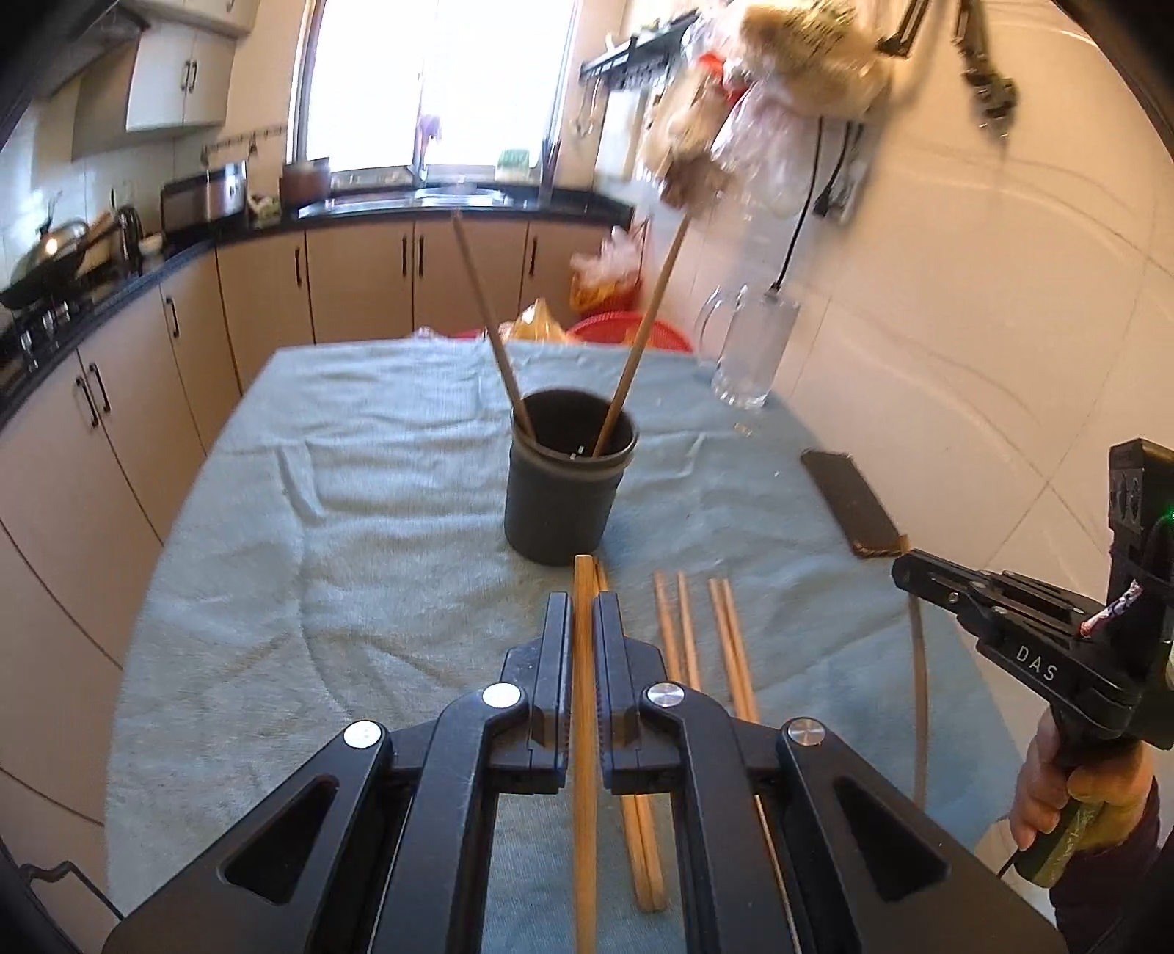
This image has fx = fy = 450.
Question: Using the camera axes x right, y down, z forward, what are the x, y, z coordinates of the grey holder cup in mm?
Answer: (-14, 2, 272)

